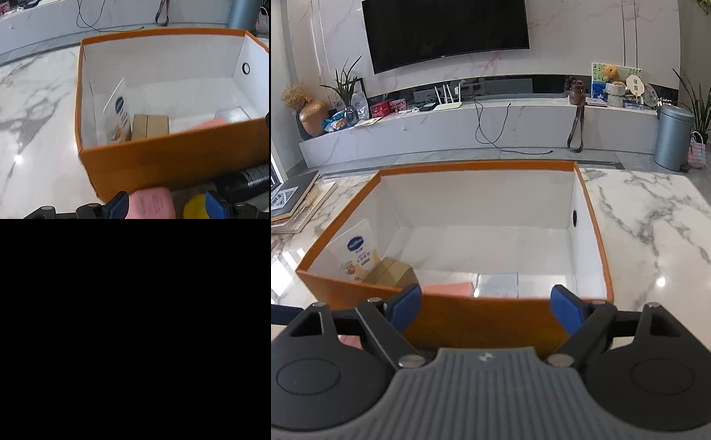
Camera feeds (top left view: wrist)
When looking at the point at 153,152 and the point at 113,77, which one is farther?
the point at 113,77

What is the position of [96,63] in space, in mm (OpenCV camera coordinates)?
(-62, -76, 342)

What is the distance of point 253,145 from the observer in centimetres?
20.6

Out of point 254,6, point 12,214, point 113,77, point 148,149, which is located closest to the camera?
point 148,149

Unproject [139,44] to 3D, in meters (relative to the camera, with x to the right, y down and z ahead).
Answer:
(0.006, -0.105, 0.335)

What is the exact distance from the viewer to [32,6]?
1419 millimetres

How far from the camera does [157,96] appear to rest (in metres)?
0.375

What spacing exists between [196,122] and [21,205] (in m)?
0.290

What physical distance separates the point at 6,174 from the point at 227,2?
6.297 ft

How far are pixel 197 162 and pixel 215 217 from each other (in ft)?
0.349

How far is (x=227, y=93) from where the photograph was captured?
0.378 meters

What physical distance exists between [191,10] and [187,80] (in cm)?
147.7

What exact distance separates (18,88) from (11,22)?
4.494 feet

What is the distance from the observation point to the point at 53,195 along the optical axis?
0.253m

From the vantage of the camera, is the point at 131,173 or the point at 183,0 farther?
the point at 183,0

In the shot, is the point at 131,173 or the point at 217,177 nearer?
the point at 131,173

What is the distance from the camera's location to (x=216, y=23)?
5.553ft

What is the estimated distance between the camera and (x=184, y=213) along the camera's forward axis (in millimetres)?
207

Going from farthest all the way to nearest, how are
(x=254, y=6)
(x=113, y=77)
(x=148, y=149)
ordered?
(x=254, y=6) > (x=113, y=77) > (x=148, y=149)

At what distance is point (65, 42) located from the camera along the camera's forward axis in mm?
1503

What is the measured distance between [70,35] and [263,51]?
5.080 feet

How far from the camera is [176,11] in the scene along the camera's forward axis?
1601 mm

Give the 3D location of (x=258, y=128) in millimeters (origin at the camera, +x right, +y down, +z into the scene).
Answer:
(122, 16, 187)
